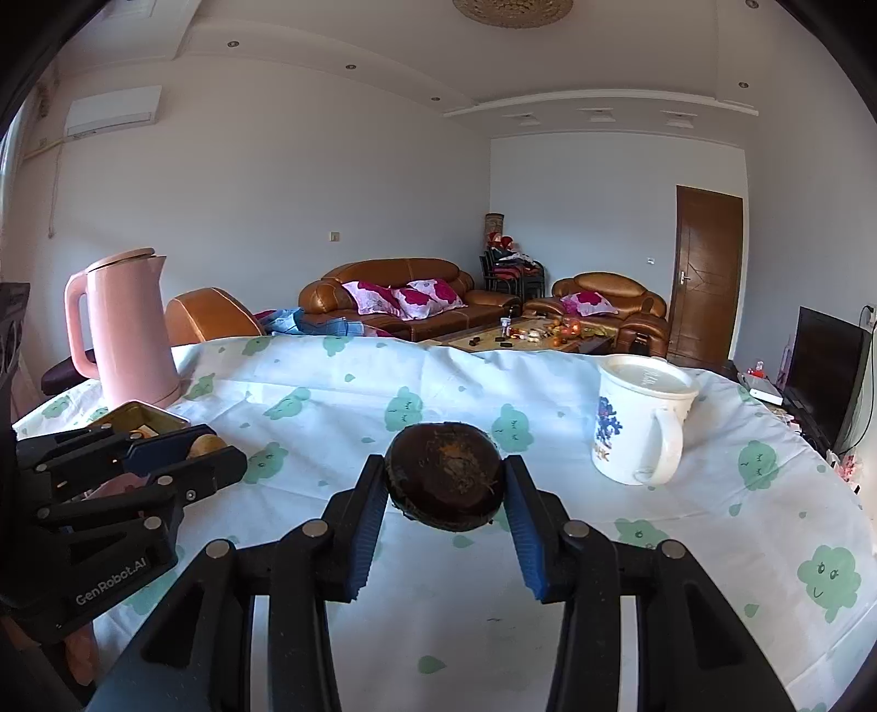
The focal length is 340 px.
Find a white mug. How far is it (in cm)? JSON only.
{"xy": [647, 396], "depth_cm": 22.3}
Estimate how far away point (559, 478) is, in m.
0.27
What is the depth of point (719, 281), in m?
2.82
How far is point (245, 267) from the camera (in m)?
2.20
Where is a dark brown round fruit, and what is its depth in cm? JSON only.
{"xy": [445, 480], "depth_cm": 10.2}
